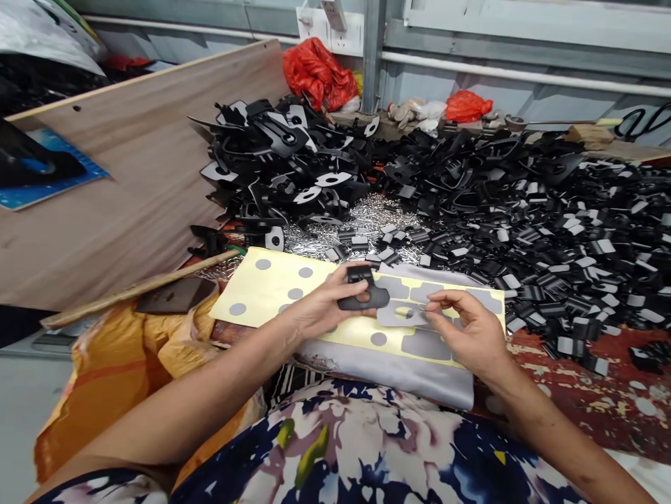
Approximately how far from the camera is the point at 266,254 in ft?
1.458

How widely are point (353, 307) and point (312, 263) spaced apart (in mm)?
150

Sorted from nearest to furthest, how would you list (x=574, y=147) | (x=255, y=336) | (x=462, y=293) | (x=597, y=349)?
1. (x=462, y=293)
2. (x=255, y=336)
3. (x=597, y=349)
4. (x=574, y=147)

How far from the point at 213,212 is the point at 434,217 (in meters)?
0.482

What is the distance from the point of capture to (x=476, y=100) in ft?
1.704

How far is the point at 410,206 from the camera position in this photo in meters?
0.524

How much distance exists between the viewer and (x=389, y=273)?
42.0 centimetres

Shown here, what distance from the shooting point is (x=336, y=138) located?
0.535 metres

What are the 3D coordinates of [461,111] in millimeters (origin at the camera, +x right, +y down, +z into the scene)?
(339, -501, 534)

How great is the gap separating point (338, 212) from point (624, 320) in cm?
61.3

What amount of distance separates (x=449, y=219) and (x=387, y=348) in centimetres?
36.8

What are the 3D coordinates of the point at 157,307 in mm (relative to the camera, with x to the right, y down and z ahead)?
(-281, 119, 407)

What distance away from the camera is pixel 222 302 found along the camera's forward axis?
16.58 inches

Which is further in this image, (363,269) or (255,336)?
(363,269)

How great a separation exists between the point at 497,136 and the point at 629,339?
624 millimetres

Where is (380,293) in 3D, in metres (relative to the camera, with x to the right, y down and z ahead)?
(0.073, 0.088, 0.341)

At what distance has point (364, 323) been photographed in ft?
1.218

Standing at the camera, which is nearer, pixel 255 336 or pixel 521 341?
pixel 255 336

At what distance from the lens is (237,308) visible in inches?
16.12

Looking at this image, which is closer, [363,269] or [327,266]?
[363,269]

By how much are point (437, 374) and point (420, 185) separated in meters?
0.507

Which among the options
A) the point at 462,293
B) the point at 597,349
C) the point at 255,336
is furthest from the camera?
the point at 597,349

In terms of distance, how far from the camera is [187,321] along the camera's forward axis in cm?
39.0
